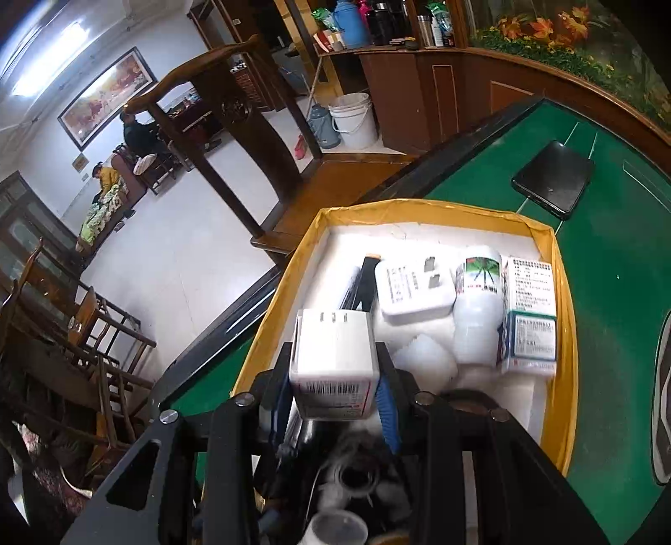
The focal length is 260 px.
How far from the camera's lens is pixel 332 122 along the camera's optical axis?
160.5cm

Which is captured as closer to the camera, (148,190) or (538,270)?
(538,270)

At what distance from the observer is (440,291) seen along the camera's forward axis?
14.8 cm

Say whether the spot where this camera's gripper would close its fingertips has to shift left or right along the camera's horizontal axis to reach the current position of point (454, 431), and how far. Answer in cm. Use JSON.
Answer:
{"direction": "right", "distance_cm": 3.3}

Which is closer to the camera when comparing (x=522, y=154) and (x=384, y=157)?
(x=522, y=154)

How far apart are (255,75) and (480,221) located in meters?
3.52

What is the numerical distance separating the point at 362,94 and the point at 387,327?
1.84 meters

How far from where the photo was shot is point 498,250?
151 mm

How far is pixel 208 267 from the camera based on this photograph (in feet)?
4.90

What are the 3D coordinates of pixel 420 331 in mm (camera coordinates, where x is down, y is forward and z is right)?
(31, 154, 54)

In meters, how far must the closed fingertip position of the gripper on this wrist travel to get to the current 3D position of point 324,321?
0.03

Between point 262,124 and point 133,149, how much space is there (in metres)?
3.10

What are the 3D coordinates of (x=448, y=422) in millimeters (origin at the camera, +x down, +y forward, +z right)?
(41, 62, 33)

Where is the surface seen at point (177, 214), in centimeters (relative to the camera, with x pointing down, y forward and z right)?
(-64.7, 208.7, -149.9)

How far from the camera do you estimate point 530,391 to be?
0.12m

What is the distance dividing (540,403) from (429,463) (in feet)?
0.41

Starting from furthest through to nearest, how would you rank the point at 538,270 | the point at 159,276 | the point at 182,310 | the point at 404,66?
the point at 159,276 → the point at 182,310 → the point at 404,66 → the point at 538,270

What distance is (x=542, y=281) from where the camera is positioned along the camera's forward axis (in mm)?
123

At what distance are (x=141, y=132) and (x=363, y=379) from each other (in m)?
3.67

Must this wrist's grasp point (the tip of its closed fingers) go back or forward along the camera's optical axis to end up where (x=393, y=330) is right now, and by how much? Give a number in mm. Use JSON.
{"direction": "forward", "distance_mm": 30}

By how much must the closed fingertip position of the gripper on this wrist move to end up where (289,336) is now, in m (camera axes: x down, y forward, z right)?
(0.002, 0.051, -0.033)

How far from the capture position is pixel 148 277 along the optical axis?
5.622ft

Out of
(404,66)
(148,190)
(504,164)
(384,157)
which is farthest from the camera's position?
(148,190)

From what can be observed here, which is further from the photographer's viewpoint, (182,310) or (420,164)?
(182,310)

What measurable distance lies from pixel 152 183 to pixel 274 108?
76.67 inches

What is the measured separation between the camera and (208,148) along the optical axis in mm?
2854

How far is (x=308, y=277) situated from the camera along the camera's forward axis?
7.72 inches
